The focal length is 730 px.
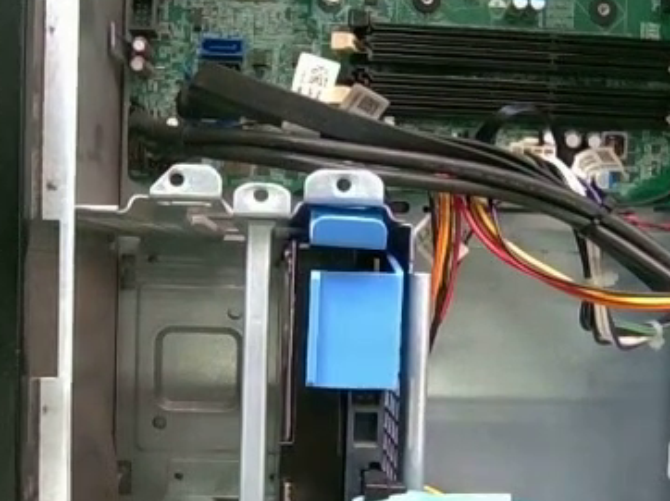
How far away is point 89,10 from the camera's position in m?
0.247

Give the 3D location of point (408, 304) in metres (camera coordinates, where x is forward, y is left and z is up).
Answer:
(0.171, -0.017, -0.013)

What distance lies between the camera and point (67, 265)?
150 mm

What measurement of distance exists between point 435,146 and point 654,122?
0.412ft

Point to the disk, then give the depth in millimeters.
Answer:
[356, 407], 165 millimeters

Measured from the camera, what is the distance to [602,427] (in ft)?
1.073

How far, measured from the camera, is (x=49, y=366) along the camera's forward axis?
148mm

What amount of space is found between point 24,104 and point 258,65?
168 millimetres

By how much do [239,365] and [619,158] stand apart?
18.1 centimetres

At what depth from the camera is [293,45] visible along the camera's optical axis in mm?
304

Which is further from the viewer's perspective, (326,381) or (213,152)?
(213,152)

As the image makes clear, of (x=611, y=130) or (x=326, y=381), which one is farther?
(x=611, y=130)

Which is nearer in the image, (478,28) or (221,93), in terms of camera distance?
(221,93)

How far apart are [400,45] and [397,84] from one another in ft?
0.050

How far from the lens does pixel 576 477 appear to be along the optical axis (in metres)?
0.325

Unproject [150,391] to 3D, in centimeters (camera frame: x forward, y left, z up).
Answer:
(30.8, 7.9, -6.0)

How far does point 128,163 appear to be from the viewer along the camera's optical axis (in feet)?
0.976

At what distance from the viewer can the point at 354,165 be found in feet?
0.767

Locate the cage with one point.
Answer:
[221,463]
